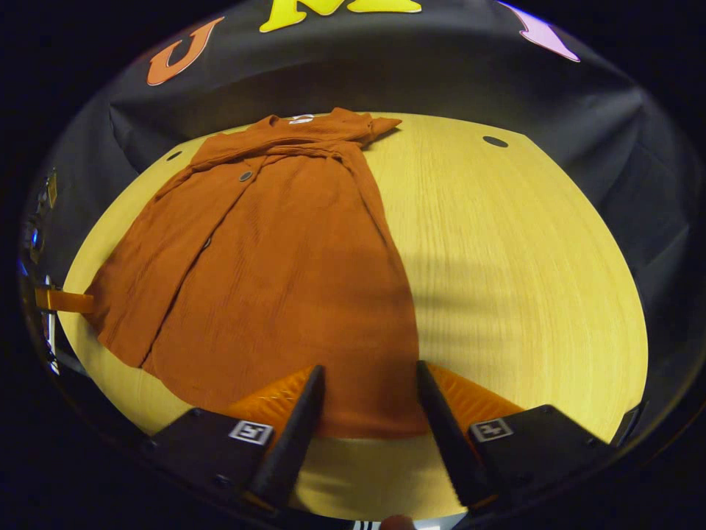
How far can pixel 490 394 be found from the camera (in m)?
0.083

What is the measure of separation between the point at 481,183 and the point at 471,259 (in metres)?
0.148

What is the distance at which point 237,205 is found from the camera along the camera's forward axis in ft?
0.749

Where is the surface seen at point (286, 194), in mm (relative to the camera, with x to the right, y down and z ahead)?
(-71, -84, 232)

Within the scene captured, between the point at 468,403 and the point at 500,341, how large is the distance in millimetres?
78

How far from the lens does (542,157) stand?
320 millimetres

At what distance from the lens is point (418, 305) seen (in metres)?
0.160

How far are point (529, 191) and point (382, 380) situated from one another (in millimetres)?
323

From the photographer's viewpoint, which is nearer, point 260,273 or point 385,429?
point 385,429

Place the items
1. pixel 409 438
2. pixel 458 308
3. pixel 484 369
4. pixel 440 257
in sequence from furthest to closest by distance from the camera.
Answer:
pixel 440 257, pixel 458 308, pixel 484 369, pixel 409 438

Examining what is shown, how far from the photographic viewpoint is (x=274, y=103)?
1.482ft

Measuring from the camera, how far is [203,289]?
16.6 centimetres

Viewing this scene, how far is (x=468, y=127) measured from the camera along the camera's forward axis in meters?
0.397

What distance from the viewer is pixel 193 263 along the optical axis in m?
0.183

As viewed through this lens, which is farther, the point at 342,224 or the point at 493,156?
the point at 493,156

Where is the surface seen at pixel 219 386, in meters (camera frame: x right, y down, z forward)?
(-0.093, 0.092, 0.120)

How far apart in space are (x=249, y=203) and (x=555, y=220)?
1.188ft

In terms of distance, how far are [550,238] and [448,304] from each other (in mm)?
164

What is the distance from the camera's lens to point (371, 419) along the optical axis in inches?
4.31

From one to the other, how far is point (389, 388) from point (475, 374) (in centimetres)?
5.8

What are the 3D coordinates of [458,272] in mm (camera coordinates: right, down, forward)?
(84, 7, 174)

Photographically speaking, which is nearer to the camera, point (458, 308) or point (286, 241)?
point (458, 308)

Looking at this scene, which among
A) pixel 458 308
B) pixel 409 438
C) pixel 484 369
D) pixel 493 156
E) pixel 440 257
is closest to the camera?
pixel 409 438
